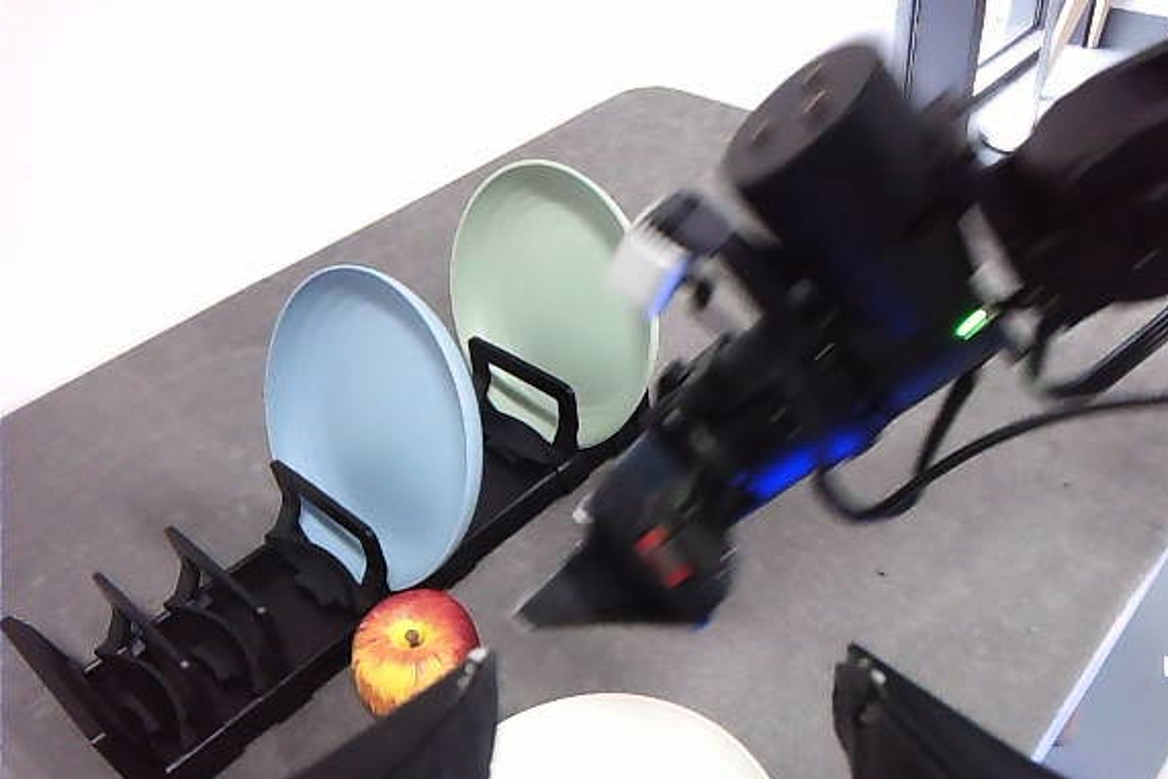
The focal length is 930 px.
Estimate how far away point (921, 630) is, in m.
0.57
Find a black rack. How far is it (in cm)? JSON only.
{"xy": [178, 685], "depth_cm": 54.4}
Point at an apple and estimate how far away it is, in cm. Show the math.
Pixel: (416, 634)
Edges: (354, 676), (461, 608)
Size in pixels = sqrt((461 - 354)**2 + (676 - 608)**2) = 127 px
Physical size ~ 6.6 cm
Distance from the camera = focal length * physical size / size in pixels = 930 * 6.6 / 127 = 48.3 cm
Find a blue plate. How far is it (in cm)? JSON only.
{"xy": [371, 403], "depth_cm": 59.8}
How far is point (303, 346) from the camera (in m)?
0.61
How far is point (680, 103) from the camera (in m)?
1.12
